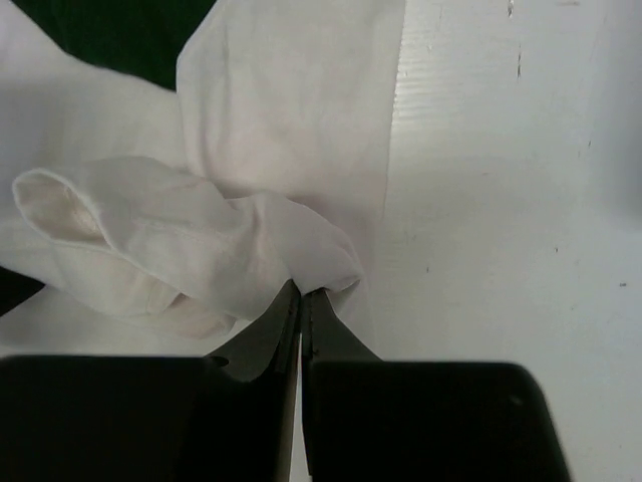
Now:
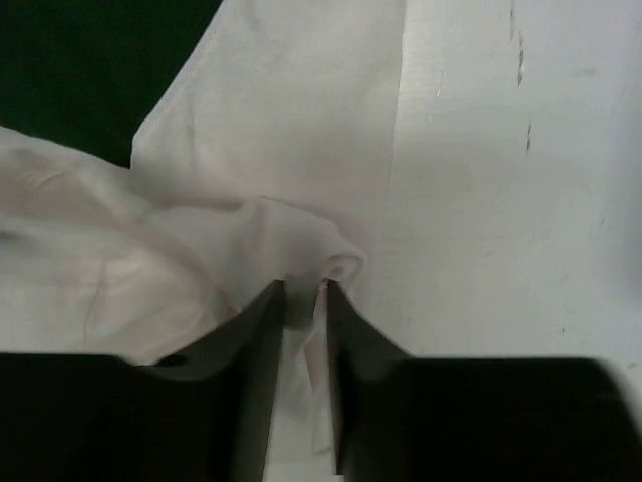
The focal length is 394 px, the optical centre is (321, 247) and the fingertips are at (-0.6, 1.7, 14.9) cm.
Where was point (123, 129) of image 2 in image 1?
[167, 51]
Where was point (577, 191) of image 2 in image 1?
[565, 115]
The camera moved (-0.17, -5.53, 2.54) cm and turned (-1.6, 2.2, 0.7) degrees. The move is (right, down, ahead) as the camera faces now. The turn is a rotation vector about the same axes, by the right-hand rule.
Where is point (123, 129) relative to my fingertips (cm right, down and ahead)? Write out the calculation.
In image 1: (167, 51)
Lens distortion: small
With the camera's turn undone = (167, 51) rotated by (1.6, -2.2, -0.7) degrees = (144, 36)
Parallax in y = 36 − 129 = -93 px
Pixels from centre = 36 − 247 = -211 px
Depth = (focal length × move down − pixels from centre × move ahead) / parallax = (394 × (-5.53) − (-211) × 2.54) / (-93) = (-2178.82 − (-535.94)) / (-93) = -1642.88 / (-93) = 17.7 cm
Right of the camera = (x − centre x) × depth / focal length = (123 − 321) × 17.7 / 394 = -8.9 cm
Down from the camera = (y − centre y) × depth / focal length = (129 − 247) × 17.7 / 394 = -5.3 cm
Offset = (right, down, depth) − fingertips = (-8.9, -5.3, 17.7) − (-0.6, 1.7, 14.9) = (-8.3, -7.0, 2.8) cm
Between the fingers? no
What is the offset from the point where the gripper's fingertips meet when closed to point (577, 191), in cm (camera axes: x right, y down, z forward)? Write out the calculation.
In image 1: (565, 115)
Lens distortion: small
With the camera's turn undone = (565, 115) rotated by (1.6, -2.2, -0.7) degrees = (545, 103)
Parallax in y = 103 − 191 = -88 px
Pixels from centre = 103 − 247 = -144 px
Depth = (focal length × move down − pixels from centre × move ahead) / parallax = (394 × (-5.53) − (-144) × 2.54) / (-88) = (-2178.82 − (-365.76)) / (-88) = -1813.06 / (-88) = 20.6 cm
Right of the camera ≈ 13.6 cm
Down from the camera ≈ -3.0 cm
Offset = (right, down, depth) − fingertips = (13.6, -3.0, 20.6) − (-0.6, 1.7, 14.9) = (14.2, -4.7, 5.7) cm
Between the fingers? no
